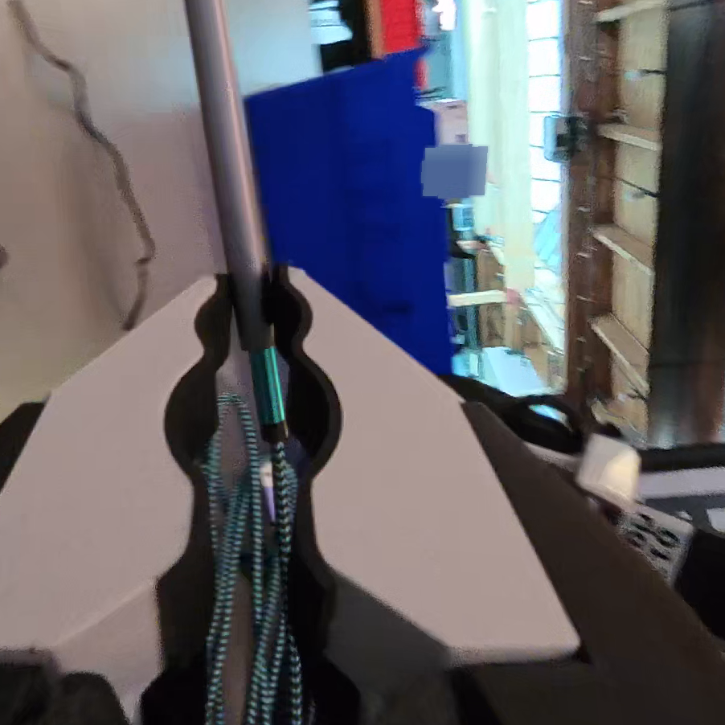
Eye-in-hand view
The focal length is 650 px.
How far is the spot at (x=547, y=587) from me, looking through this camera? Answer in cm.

Close to 7.4 centimeters.

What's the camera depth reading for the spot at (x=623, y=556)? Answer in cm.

Looks like 7.9 centimeters.

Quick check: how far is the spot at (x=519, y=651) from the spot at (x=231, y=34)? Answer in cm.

Roughly 35.3 centimeters.

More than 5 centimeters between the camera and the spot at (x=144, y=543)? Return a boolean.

true

